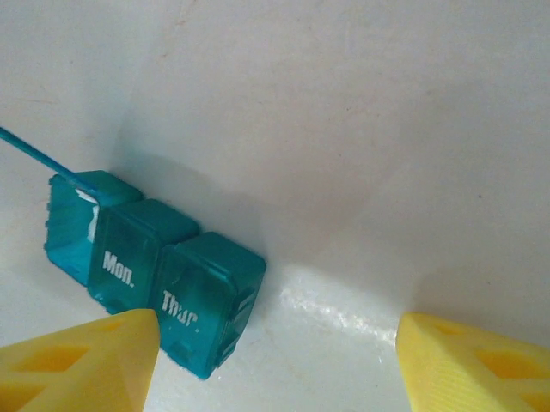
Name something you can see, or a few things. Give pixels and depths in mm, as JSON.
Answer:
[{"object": "containers", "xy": [152, 266], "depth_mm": 105}]

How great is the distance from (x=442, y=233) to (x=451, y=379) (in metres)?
0.04

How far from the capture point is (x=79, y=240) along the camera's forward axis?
13.4cm

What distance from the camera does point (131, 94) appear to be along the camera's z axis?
125 mm

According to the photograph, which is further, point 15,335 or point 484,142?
point 15,335

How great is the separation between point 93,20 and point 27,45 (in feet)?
0.14

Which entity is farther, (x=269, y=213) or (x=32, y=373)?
(x=269, y=213)

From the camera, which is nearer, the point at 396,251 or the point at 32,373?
the point at 32,373

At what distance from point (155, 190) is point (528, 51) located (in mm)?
119

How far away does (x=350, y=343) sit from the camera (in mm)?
106

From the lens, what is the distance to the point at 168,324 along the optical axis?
0.11 metres

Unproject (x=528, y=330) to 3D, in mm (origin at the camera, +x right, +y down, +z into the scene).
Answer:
(64, 31, 84)

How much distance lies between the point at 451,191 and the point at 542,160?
0.065 feet

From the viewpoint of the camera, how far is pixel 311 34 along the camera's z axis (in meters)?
0.09

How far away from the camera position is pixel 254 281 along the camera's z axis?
0.10 metres

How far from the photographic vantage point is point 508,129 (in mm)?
78

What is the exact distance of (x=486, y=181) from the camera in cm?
8.1

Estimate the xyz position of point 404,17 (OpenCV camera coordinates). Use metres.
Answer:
(0.032, -0.046, 0.082)
